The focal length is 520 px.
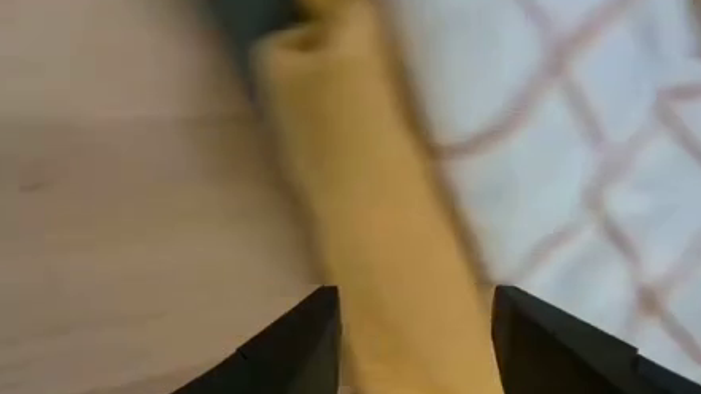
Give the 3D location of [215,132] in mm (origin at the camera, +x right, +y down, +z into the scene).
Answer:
(-44, -21, 171)

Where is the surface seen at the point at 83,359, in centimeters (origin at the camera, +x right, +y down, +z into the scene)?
(-8.1, 5.0, 15.4)

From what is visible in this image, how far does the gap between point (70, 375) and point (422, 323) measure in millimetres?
117

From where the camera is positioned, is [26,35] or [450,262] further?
[450,262]

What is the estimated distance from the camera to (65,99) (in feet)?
0.483

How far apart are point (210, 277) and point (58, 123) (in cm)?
6.5

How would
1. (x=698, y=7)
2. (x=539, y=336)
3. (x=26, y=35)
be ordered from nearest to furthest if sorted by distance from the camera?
(x=539, y=336) → (x=26, y=35) → (x=698, y=7)

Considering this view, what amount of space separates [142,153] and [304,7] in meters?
0.068

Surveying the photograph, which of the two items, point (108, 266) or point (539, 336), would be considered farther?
point (108, 266)

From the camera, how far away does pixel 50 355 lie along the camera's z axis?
149mm

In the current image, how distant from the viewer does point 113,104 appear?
6.06 inches

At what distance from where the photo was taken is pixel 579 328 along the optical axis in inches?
3.14

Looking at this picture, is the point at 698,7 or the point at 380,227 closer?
the point at 380,227

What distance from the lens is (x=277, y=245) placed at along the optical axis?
18.5cm

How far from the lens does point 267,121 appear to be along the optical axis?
0.181 m

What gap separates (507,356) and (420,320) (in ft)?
0.326

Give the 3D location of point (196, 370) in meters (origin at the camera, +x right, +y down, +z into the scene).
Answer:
(-0.053, 0.059, 0.173)

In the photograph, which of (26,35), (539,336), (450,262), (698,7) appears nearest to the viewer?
(539,336)

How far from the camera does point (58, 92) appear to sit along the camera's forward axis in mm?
146

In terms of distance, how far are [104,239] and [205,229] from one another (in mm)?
31

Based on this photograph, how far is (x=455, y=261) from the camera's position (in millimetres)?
189

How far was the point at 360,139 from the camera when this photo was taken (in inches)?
6.64

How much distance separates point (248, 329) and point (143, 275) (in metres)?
0.042
